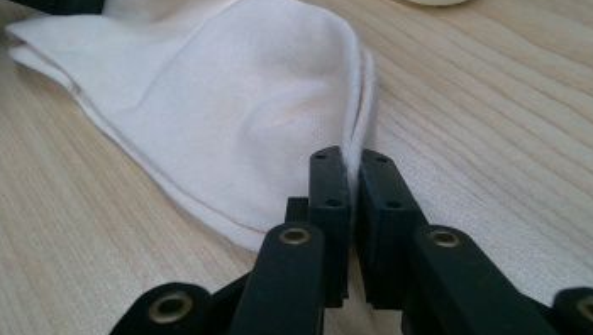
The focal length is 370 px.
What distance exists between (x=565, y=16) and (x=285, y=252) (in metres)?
0.146

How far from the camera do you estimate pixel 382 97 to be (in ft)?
0.414

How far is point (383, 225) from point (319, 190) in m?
0.016

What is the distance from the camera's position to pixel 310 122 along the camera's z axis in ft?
0.379

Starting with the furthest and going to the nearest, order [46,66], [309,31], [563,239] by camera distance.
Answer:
1. [46,66]
2. [309,31]
3. [563,239]

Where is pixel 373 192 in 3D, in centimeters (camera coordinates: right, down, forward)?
(1.7, 0.5, 7.9)

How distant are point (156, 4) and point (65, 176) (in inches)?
3.24

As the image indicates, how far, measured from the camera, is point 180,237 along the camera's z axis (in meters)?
0.119

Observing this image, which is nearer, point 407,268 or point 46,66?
point 407,268

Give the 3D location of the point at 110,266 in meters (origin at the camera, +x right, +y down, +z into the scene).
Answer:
(-0.058, 0.031, 0.119)

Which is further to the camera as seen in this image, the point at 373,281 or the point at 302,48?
the point at 302,48

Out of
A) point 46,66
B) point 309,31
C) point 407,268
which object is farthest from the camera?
point 46,66

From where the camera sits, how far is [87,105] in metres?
0.152

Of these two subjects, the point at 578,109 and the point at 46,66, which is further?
the point at 46,66

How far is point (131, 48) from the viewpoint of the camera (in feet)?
0.559

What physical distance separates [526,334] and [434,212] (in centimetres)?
6.2

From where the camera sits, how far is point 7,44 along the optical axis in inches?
7.39

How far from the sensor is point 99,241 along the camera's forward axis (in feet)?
0.408

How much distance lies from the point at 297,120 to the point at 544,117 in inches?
3.18

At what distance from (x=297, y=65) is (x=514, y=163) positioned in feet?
0.254

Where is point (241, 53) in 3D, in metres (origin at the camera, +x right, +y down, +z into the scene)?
(-0.020, -0.043, 0.139)

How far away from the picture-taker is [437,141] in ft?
0.388

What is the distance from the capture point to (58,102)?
0.160 meters
